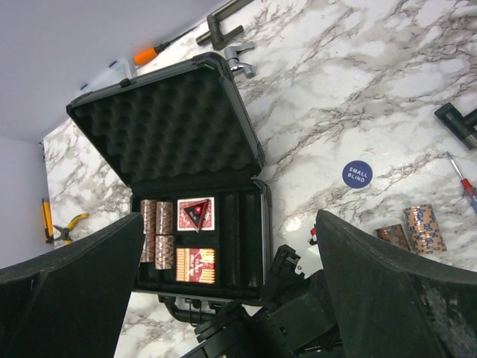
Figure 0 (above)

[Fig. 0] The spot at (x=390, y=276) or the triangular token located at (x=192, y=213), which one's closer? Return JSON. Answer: {"answer": "spot at (x=390, y=276)"}
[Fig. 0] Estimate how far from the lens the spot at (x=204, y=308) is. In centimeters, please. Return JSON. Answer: {"answer_cm": 57.5}
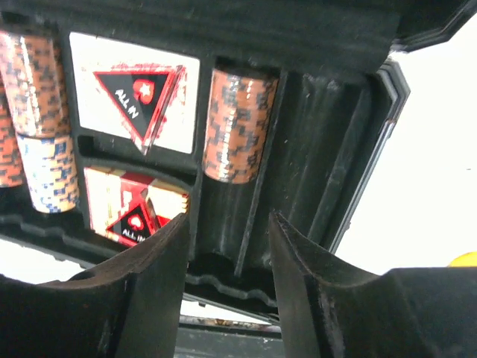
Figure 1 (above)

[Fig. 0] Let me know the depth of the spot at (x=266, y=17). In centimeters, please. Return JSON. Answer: {"answer_cm": 62.1}
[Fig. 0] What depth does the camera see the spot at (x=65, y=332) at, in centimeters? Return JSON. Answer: {"answer_cm": 8.2}
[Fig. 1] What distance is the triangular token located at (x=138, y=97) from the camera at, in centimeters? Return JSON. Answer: {"answer_cm": 19.2}
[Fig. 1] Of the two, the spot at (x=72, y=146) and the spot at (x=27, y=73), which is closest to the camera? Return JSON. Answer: {"answer": "spot at (x=27, y=73)"}
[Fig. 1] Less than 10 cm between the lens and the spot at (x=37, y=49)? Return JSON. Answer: {"answer": false}
